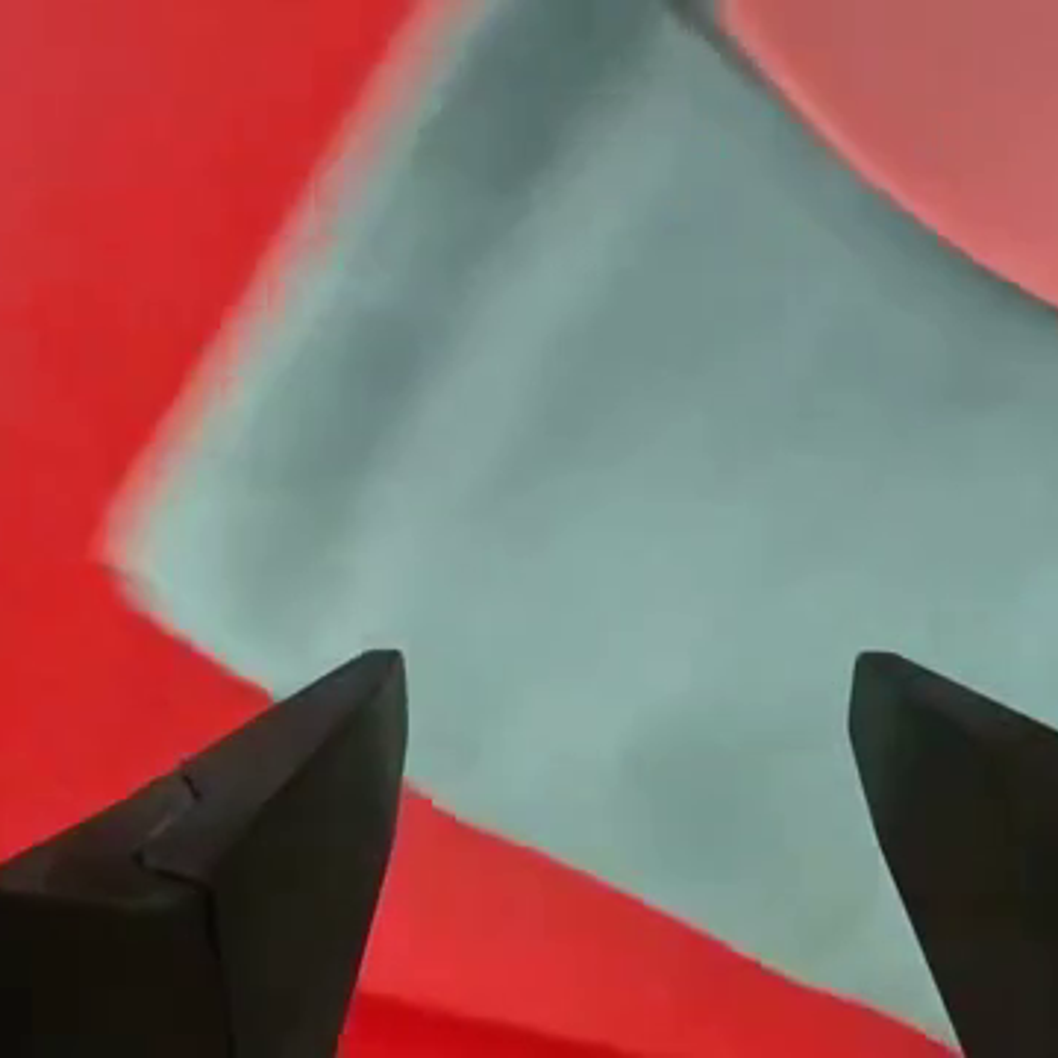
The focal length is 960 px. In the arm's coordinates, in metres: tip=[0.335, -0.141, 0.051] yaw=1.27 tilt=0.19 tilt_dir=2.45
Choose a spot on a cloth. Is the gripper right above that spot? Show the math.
Cloth: at (650, 442)
Spot straight below the gripper: (606, 620)
Gap right in the picture ≈ 0.006 m
Gap up in the picture ≈ 0.027 m
Picture right, in the arm's axes = (cos(yaw), sin(yaw)) = (cos(1.27), sin(1.27)) = (0.296, 0.955)
Picture up, in the arm's axes = (-sin(yaw), cos(yaw)) = (-0.955, 0.296)
Move = gap right × picture right + gap up × picture up = 0.006 × (0.296, 0.955) + 0.027 × (-0.955, 0.296) = (-0.024, 0.014) m
Target = tip + move = (0.335, -0.141) + (-0.024, 0.014) = (0.311, -0.127) m
Length of the move = √((-0.024)² + 0.014²) = 0.028 m
Lined up (within 0.02 m)? 0.028 ≥ 0.02, so no
